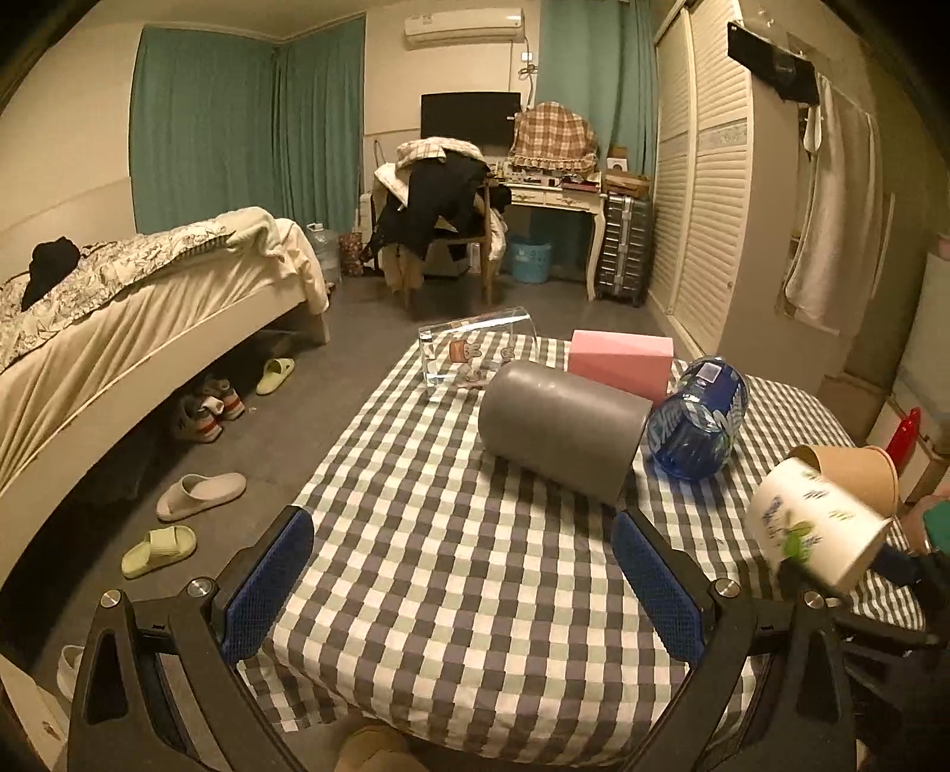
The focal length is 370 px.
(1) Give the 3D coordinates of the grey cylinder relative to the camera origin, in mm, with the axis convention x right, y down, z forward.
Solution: (64, 13, 201)
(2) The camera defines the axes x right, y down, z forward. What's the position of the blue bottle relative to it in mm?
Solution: (159, 16, 215)
